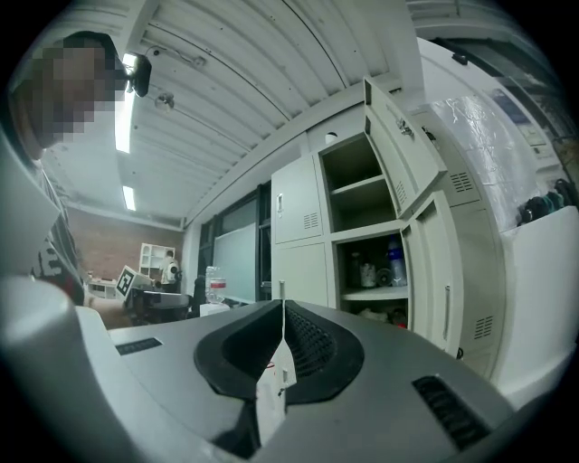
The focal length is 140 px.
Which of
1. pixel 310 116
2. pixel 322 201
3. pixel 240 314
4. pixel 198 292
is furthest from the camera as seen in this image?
pixel 198 292

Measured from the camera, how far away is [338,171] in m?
0.760

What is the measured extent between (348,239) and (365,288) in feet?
0.943

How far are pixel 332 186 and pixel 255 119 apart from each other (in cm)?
142.4

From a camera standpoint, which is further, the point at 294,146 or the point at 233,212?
the point at 233,212

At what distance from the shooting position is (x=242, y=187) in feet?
7.246

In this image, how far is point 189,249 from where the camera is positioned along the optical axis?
10.999ft

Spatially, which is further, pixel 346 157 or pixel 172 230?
pixel 172 230

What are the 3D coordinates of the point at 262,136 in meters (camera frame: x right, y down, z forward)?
(-0.331, -1.297, 1.579)

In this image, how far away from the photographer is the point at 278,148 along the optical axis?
1558mm

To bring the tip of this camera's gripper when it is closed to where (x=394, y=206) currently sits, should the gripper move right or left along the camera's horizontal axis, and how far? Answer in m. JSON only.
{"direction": "right", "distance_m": 0.367}

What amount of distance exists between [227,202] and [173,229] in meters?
2.675

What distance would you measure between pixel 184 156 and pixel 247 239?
169.8 centimetres

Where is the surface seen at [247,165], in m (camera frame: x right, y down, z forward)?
(-0.599, -1.020, 1.866)

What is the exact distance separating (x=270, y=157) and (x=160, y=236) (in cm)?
421.4

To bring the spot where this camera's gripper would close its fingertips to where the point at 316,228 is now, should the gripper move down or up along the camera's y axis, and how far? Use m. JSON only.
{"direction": "up", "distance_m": 0.075}

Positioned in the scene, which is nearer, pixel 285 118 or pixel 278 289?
pixel 278 289

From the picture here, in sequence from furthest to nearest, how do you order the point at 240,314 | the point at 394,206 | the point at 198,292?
1. the point at 198,292
2. the point at 394,206
3. the point at 240,314

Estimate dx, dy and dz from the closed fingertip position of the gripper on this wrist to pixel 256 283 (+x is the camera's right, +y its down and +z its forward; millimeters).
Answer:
(-405, 608, 1615)

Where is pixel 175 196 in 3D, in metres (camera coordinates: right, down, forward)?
(-2.687, -0.880, 2.663)

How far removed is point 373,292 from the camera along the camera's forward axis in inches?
17.93

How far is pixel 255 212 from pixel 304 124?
4.935 ft

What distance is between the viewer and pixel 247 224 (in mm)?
2352

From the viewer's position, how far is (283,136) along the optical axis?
146.1cm

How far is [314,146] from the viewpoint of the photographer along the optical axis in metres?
1.260

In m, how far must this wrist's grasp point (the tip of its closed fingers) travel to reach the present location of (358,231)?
0.440

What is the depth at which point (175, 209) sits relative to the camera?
324.1cm
